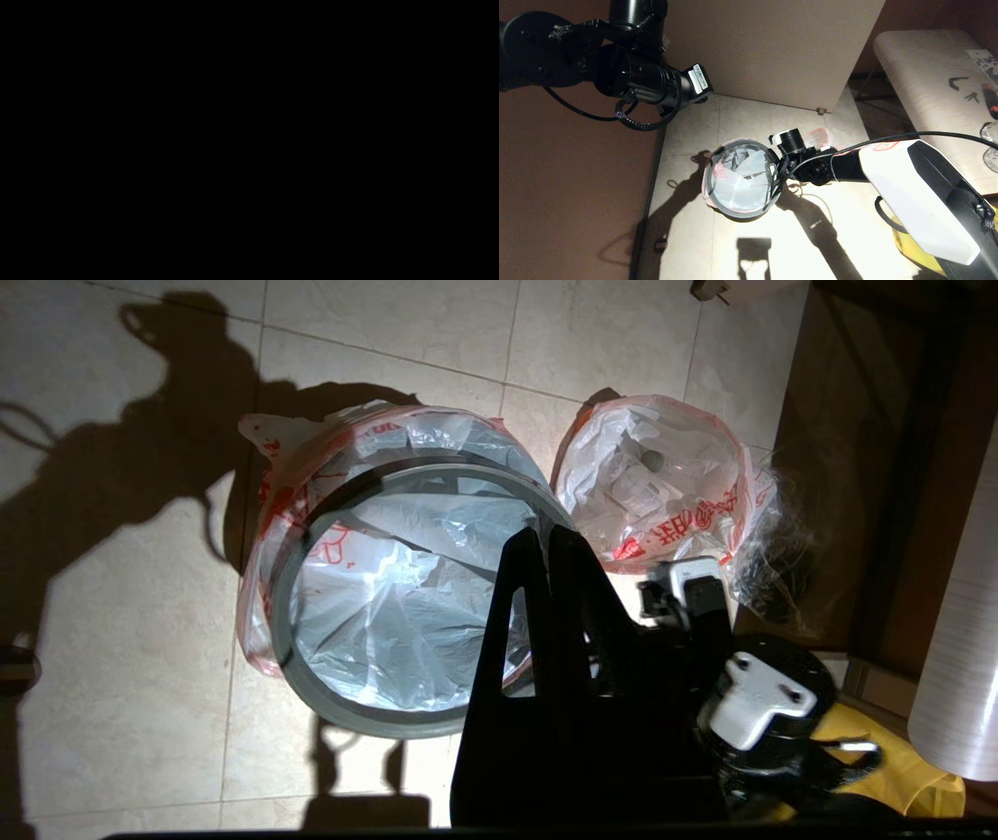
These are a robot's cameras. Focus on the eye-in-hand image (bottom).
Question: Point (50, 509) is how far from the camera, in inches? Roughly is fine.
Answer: 22

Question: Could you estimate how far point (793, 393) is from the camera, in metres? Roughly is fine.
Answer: 0.88

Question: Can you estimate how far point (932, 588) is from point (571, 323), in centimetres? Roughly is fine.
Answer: 84

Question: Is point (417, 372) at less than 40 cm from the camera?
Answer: No

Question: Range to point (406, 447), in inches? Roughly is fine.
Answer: 15

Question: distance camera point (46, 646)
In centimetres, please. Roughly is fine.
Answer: 58

